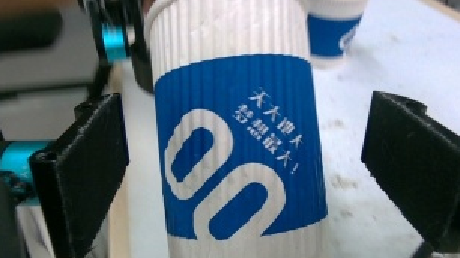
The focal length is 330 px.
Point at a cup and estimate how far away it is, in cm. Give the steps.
Location: (227, 32)
Edge pixels: (159, 140), (316, 124)
Size in pixels = √((316 - 159)² + (140 - 124)²) = 158 px
Physical size ≈ 5.2 cm
Distance = focal length × physical size / size in pixels = 330 × 5.2 / 158 = 10.9 cm
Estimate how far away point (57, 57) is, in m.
1.651
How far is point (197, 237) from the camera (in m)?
0.101
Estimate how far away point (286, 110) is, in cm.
10.2
